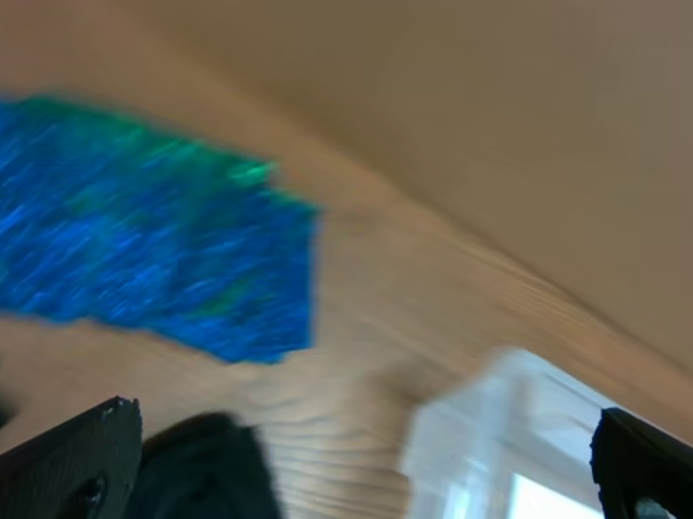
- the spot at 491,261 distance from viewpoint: 53 centimeters.
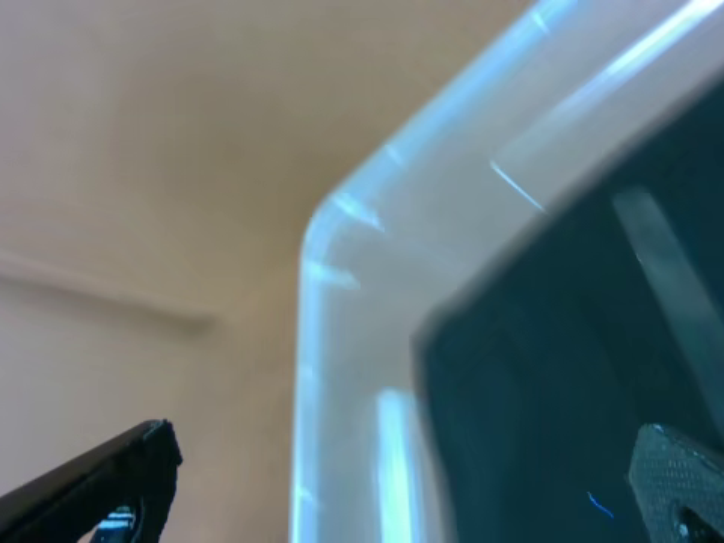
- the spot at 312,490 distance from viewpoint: 20 centimeters.
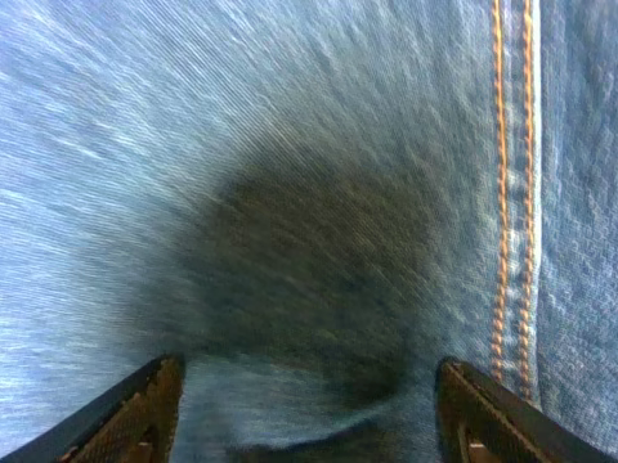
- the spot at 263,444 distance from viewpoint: 11 centimeters.
